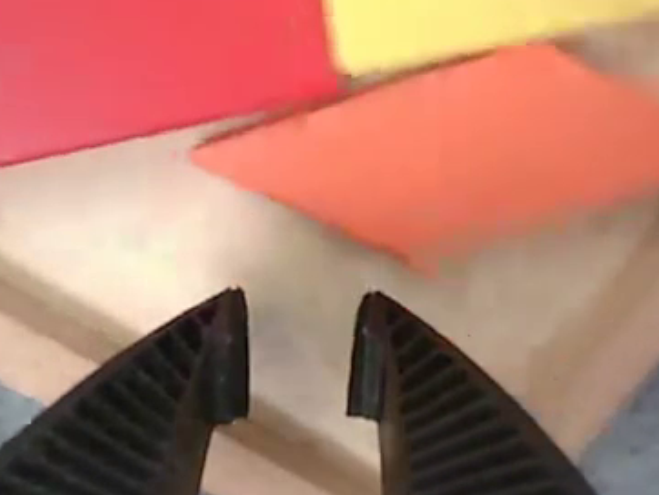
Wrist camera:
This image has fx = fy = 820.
- Depth reading at the surface at (412, 155) in centimetres?
- ~12.9 cm
- Compute the depth of the surface at (598, 341) in camera coordinates. (in centimetres)
- ~14.0 cm
- Find the distance between the surface at (28, 10) and the camera. (in centimetres)
- ~12.0 cm
- What's the depth to the surface at (121, 284) in centimetres?
- ~13.8 cm
- How far off is the surface at (415, 119) from whoever took this picture in centimetres?
- ~12.7 cm
- Tell me the distance from the camera to the surface at (638, 279). (in centimetres)
- ~13.8 cm
- If you measured straight from the surface at (412, 155) to the surface at (516, 124) with a ruler, what would you get in centimetres?
- ~1.7 cm
